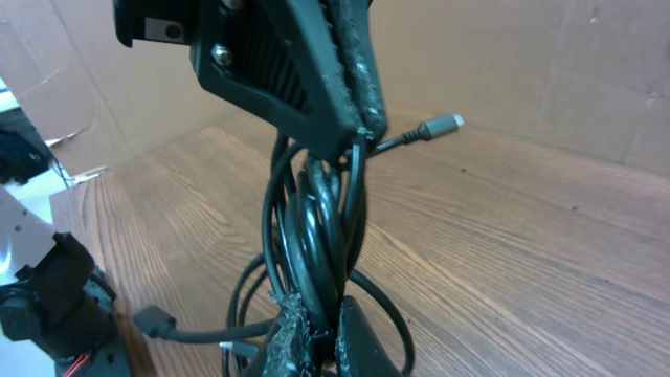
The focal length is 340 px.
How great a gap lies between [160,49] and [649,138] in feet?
3.333

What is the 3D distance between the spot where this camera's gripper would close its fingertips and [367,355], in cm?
3.4

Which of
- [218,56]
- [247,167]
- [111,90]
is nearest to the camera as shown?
[218,56]

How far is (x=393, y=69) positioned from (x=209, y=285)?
0.665 metres

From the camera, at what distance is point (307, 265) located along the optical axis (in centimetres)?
9.4

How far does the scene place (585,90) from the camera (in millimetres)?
559

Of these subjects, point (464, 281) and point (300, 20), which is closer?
point (300, 20)

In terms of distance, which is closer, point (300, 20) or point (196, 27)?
point (300, 20)

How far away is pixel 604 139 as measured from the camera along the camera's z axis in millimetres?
570

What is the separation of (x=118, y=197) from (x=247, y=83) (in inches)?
30.27

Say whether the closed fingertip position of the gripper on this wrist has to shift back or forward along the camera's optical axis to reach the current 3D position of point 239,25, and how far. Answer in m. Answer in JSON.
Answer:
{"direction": "forward", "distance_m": 0.019}

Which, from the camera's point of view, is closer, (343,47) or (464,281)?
(343,47)

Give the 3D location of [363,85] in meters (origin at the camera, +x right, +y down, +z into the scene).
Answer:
(0.009, -0.029, 0.096)

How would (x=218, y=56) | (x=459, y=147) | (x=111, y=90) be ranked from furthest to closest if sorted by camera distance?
(x=111, y=90) → (x=459, y=147) → (x=218, y=56)

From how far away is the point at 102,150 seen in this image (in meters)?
0.847

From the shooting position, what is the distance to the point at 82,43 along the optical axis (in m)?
0.745

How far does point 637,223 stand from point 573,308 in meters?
0.190

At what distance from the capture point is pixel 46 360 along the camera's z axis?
1.416ft

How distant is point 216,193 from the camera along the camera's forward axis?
0.692m

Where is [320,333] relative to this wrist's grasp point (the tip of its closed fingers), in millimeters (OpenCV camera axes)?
(-3, 3, -7)

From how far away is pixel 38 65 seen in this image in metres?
0.718

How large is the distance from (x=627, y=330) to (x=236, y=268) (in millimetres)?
483

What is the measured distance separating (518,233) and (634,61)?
310 mm

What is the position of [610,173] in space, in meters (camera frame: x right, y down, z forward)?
(0.460, -0.022, 0.554)

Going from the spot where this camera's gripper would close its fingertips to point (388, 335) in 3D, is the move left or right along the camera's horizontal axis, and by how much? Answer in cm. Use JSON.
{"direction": "right", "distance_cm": 6.5}

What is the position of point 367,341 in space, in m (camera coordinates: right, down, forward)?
(0.007, 0.030, 0.066)

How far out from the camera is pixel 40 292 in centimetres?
32.6
